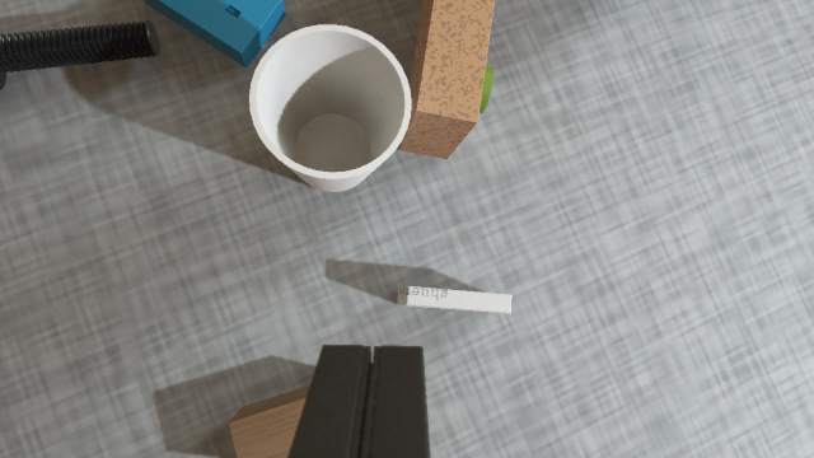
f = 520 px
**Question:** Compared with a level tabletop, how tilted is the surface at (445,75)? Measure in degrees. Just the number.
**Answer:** 0

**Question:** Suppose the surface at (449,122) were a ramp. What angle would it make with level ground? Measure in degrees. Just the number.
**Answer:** 88

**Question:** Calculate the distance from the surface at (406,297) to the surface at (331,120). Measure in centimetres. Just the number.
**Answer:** 12.0

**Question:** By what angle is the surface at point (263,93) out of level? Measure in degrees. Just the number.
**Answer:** 82

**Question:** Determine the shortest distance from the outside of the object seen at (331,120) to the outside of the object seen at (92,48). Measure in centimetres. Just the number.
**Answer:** 8.1

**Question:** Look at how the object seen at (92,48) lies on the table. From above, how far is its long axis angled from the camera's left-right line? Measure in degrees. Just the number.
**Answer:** 11

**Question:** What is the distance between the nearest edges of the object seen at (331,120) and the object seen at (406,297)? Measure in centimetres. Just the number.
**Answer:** 6.1

